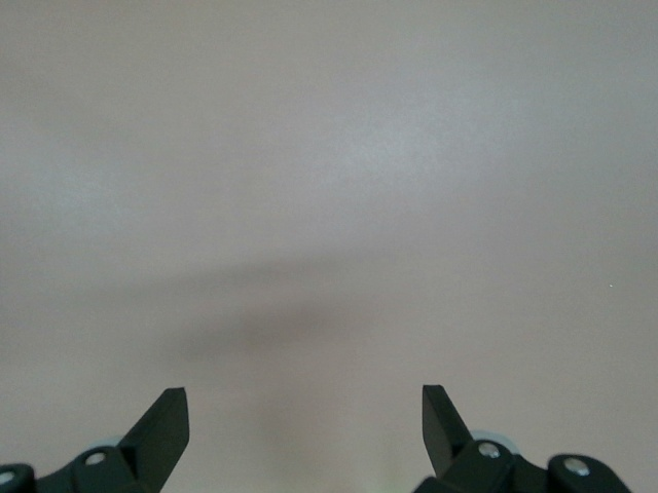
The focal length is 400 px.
Determine whether point (x=107, y=147) is located at a distance greater than 1 m from the camera. (Y/N) N
Depth estimate for point (x=185, y=361), please. (in m) Leave out the unit. 0.648
Next, the distance between point (x=567, y=47) and point (x=185, y=361). (in m) Leave out the unit. 0.748
Is point (x=474, y=338) at less than 0.3 m from the camera? (Y/N) N
Tell me how far into the scene point (x=585, y=32) sits, measured from the camera. (in m) Leave out the unit. 0.559
camera to point (x=421, y=213) distance pls
(in m) Leave out the unit. 0.603
How far back from the lens is point (x=567, y=47) (m)? Leave out the unit. 0.562
